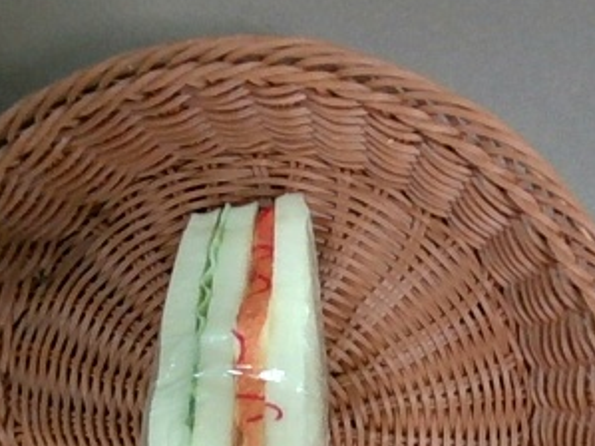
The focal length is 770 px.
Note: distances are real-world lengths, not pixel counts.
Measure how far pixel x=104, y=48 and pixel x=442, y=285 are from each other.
16.2 cm.
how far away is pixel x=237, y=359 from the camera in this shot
24.0 cm.
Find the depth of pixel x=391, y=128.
26.6 cm.
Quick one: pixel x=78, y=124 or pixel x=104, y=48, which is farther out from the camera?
Pixel x=104, y=48.
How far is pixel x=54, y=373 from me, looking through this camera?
32.2 cm.
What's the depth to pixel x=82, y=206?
31.1 cm.
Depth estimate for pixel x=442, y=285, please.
30.0 cm.
